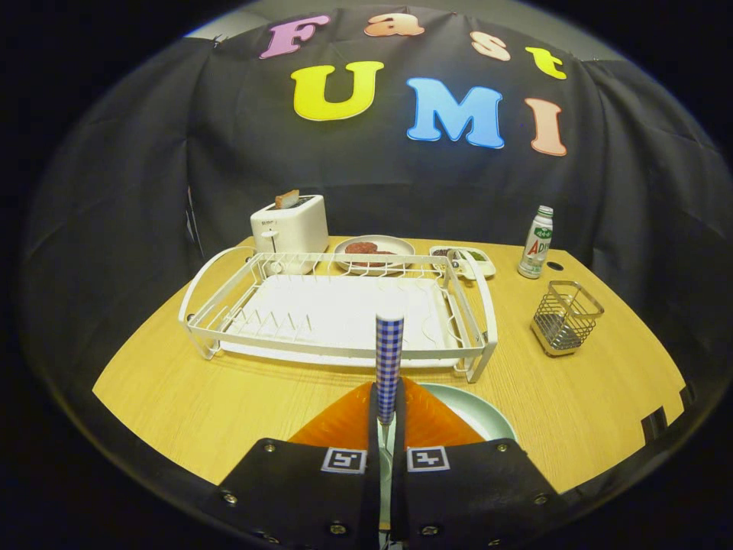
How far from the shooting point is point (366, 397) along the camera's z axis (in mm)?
116

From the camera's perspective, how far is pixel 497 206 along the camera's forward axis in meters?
0.78

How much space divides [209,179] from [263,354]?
2.738 feet

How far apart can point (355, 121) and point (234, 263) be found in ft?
2.05

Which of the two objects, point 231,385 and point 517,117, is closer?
point 231,385

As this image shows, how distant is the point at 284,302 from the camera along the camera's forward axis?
0.44 m

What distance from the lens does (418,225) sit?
0.83m

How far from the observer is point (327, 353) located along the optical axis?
275mm

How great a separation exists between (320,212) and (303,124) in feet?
1.39

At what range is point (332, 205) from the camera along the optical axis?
80.5 centimetres

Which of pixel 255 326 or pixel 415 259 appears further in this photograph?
pixel 415 259

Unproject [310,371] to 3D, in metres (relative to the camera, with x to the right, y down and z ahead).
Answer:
(-0.077, 0.145, 0.304)

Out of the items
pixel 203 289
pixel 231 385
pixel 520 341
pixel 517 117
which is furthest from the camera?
pixel 517 117

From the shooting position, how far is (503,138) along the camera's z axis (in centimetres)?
65.5

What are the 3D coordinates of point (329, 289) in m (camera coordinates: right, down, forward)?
(-0.072, 0.031, 0.478)

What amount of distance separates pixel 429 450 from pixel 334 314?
35.5cm

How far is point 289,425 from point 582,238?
1.20 metres

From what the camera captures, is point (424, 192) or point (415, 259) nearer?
point (415, 259)

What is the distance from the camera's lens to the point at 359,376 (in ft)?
0.96

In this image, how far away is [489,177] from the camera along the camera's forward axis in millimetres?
735

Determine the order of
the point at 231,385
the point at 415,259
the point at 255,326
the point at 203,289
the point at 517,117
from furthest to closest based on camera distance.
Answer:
the point at 517,117, the point at 203,289, the point at 415,259, the point at 255,326, the point at 231,385

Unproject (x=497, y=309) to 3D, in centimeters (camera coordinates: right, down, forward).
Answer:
(24.3, 7.3, 41.7)

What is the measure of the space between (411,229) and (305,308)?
54.7 cm
